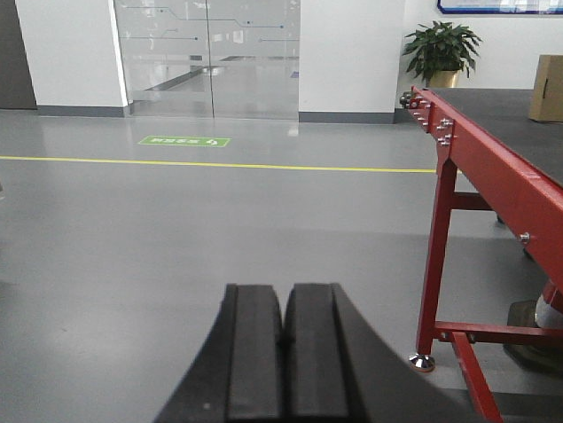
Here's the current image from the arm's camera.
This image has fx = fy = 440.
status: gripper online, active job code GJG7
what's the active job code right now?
the active job code is GJG7.

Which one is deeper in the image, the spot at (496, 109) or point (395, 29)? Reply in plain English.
Between point (395, 29) and the spot at (496, 109), the object deeper in the scene is point (395, 29).

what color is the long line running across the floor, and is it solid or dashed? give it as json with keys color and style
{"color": "yellow", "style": "solid"}

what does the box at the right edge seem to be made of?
it looks like it's made of cardboard.

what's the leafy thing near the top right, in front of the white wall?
a potted plant

